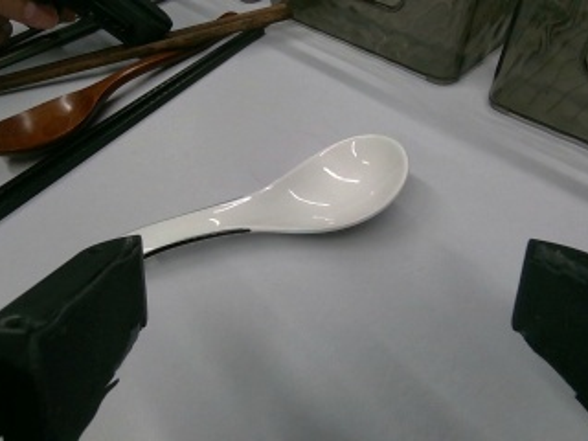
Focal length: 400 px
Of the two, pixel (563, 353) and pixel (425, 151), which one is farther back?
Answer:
pixel (425, 151)
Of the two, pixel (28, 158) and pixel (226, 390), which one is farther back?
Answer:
pixel (28, 158)
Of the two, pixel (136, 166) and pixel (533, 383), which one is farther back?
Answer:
pixel (136, 166)
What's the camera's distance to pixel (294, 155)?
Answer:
7.7 inches
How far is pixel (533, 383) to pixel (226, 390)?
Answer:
3.8 inches
